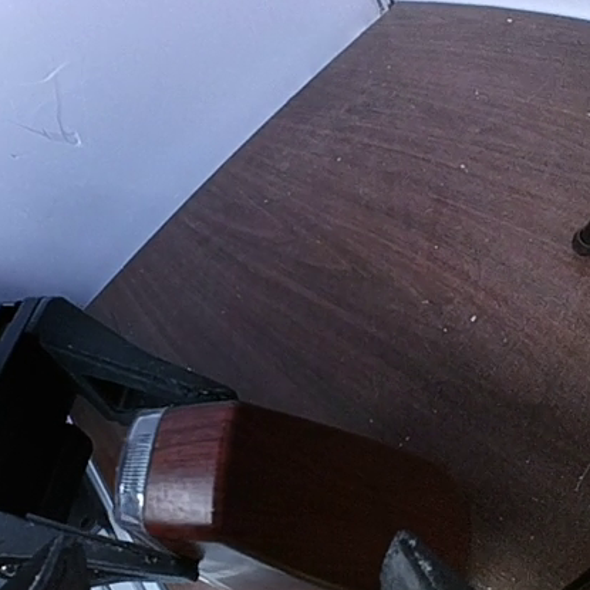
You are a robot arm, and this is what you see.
**If motion from the stand leg located at 589,242's position to the brown metronome located at 289,505's position continued one more equal step, would it end up to the right or left of the brown metronome located at 289,505?
Options: right | left**
left

**After a top-bottom mirror of this image, would the stand leg located at 589,242 sit in the left or right half?
Options: right | left**
right

**Calling sorted(objects, key=lambda o: o.y) on pixel coordinates with y pointing down, which is last, the stand leg located at 589,242 or the brown metronome located at 289,505?
Options: the stand leg | the brown metronome**
the brown metronome

